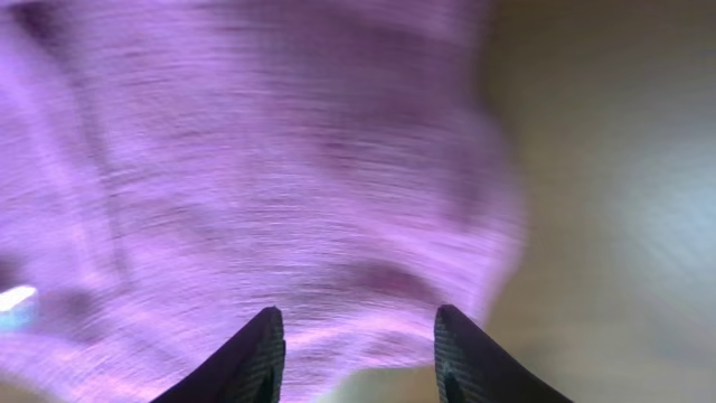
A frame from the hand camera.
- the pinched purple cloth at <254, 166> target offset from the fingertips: 4 cm left, 3 cm up, 6 cm forward
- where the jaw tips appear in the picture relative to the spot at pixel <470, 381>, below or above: above
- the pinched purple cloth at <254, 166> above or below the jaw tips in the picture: above
